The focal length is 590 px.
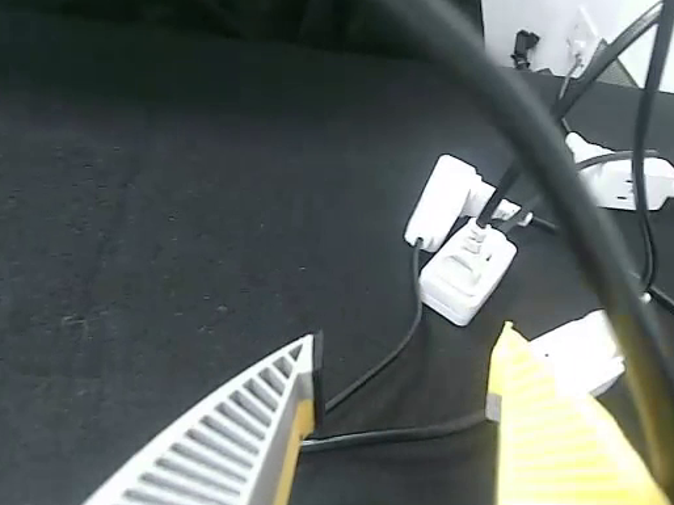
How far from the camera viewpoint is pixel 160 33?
0.41 meters

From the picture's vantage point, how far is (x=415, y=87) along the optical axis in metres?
0.41

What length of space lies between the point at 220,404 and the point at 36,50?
349 mm

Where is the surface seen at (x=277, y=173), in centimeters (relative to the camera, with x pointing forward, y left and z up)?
(32.8, 3.3, 4.3)

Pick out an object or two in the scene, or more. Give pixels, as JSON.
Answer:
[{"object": "thin black cable", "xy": [392, 436]}]

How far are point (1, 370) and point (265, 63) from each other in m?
0.26

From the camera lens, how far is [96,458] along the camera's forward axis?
0.696ft

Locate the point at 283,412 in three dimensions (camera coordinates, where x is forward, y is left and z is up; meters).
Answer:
(0.100, 0.009, -0.027)

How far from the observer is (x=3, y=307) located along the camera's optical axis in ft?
0.81

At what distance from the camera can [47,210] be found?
0.28m

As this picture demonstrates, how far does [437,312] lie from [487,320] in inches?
0.96

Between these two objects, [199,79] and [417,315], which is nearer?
[417,315]

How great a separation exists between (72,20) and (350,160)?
0.21 m

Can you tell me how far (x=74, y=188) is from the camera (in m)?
0.30

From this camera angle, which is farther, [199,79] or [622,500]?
[199,79]

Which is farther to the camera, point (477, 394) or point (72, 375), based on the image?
point (477, 394)

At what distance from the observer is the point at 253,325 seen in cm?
25.9

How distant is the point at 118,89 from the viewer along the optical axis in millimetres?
357
